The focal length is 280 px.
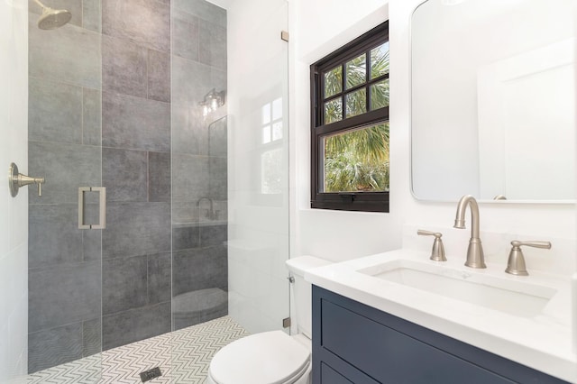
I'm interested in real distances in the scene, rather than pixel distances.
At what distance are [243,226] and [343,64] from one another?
117 cm

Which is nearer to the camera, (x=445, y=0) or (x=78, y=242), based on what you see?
(x=445, y=0)

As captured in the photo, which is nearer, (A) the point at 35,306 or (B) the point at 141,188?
(A) the point at 35,306

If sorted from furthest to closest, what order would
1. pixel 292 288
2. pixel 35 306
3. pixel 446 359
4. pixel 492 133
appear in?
pixel 292 288 → pixel 35 306 → pixel 492 133 → pixel 446 359

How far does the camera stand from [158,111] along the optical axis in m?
2.16

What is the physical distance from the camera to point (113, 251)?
1990mm

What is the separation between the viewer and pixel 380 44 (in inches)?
57.8

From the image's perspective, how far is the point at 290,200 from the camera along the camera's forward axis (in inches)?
73.4

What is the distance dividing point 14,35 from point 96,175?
0.70 meters

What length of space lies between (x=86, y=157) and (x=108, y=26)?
43.5 inches

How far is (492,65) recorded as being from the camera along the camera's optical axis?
98cm

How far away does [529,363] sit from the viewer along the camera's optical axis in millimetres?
421

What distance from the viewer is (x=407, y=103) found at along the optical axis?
3.99 ft

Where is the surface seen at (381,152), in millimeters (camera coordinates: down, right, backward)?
(-219, 520, -1566)

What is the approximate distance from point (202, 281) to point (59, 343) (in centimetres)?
71

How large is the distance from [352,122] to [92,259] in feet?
5.44

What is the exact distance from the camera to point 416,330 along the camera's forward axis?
0.57 m

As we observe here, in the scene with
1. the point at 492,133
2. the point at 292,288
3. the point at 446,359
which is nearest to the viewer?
the point at 446,359

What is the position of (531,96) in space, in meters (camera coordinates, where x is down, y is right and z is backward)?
(-0.30, 0.77, -0.89)

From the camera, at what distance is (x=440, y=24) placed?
1130 millimetres

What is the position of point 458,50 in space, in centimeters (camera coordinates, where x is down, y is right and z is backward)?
(-55, 66, -109)

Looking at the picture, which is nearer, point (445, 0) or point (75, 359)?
point (445, 0)

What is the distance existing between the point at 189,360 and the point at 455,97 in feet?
6.50
